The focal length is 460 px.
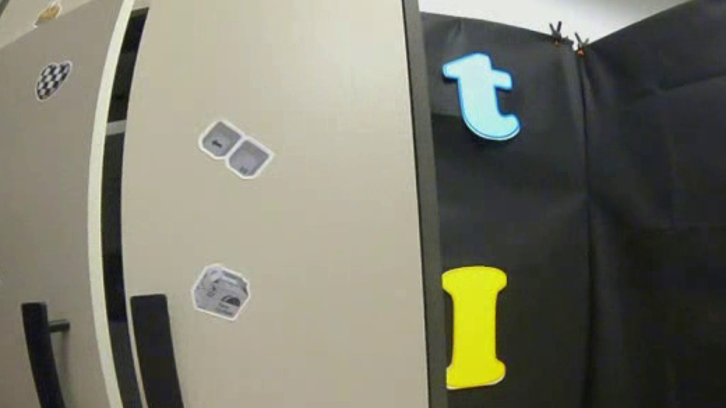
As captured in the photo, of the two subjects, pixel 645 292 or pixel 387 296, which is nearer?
pixel 387 296

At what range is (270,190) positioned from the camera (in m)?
0.358

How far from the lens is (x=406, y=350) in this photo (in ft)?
1.148

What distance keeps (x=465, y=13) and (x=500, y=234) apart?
32.31 inches

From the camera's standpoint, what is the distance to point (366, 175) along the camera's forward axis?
0.373m

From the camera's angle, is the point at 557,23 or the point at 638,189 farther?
the point at 557,23

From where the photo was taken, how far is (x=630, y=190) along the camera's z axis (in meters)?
1.001

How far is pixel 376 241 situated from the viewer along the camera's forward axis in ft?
1.193

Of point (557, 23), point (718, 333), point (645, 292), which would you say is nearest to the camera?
point (718, 333)

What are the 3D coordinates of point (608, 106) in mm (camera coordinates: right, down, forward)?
(674, -343, 1115)

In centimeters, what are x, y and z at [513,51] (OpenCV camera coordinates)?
(42.0, -52.7, 120.3)

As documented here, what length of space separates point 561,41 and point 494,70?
1.122 feet

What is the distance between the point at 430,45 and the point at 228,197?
3.170 ft

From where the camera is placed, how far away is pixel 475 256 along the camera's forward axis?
103.1 centimetres

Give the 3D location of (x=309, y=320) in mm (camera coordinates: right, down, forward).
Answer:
(-44, 103, 342)

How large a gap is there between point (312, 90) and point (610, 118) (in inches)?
40.56

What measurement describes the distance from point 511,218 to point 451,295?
0.271 metres

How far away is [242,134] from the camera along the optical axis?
363mm

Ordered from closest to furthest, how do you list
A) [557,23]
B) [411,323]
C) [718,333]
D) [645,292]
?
[411,323]
[718,333]
[645,292]
[557,23]

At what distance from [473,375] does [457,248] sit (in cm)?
35.0

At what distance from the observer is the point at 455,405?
94.3 cm

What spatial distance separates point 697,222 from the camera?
0.789m

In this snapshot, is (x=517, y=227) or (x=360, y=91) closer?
(x=360, y=91)
